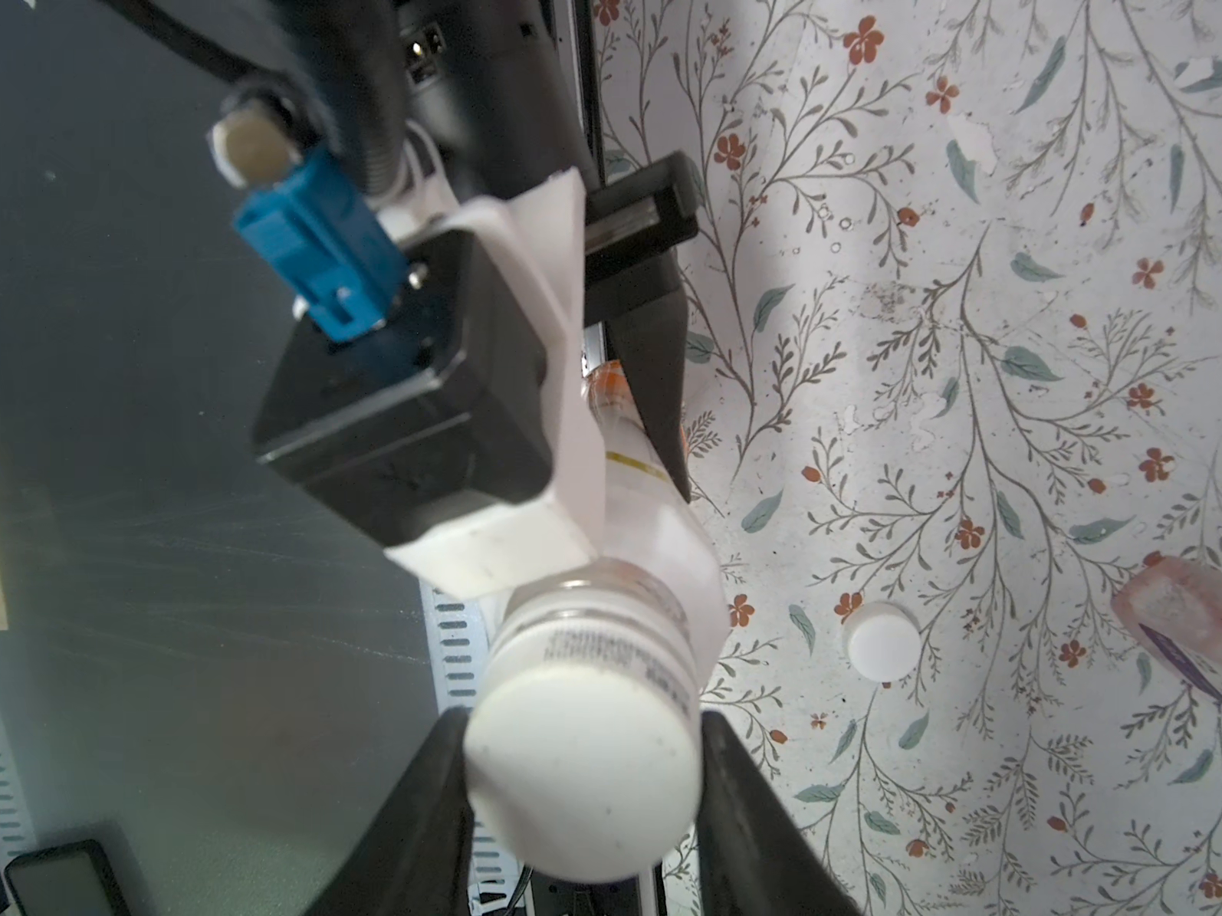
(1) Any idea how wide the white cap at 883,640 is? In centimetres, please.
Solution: Roughly 4.2 cm.
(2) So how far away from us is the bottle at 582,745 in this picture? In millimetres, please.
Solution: Roughly 75 mm.
